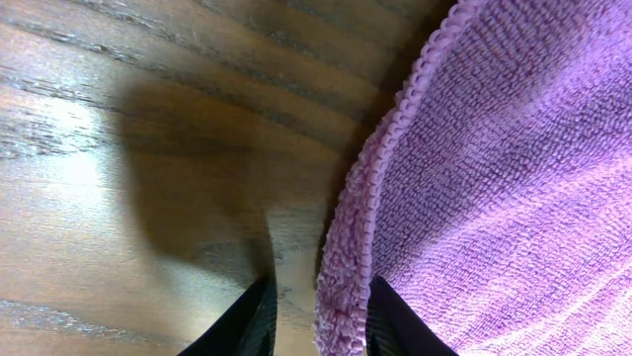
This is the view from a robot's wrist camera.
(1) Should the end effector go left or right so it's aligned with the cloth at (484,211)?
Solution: Right!
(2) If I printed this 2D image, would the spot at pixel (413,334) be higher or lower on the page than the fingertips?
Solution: The spot at pixel (413,334) is lower in the 2D image.
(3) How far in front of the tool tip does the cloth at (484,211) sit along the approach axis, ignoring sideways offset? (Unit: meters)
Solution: Around 0.007 m forward.
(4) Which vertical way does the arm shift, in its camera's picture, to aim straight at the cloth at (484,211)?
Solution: Move up in the image.
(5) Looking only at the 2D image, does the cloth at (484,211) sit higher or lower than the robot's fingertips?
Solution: In the 2D image, the cloth at (484,211) appears higher than the robot's fingertips.
